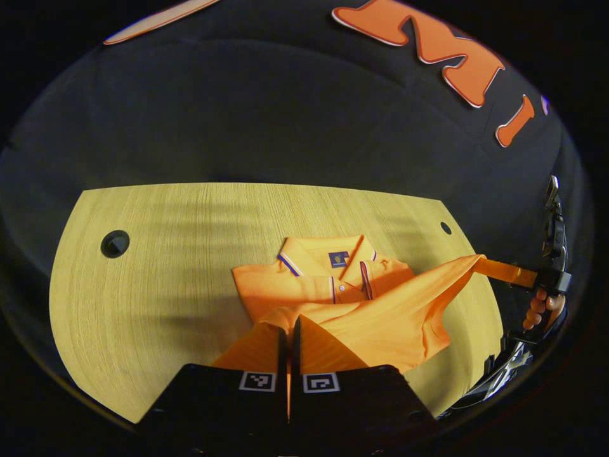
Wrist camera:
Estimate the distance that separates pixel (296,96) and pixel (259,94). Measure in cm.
5.2 centimetres
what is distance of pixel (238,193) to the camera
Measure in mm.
374 millimetres
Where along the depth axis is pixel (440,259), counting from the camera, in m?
0.438 metres
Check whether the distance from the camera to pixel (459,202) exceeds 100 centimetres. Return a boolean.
false
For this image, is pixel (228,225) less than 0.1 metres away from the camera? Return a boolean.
false
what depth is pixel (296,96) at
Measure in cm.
22.9 centimetres
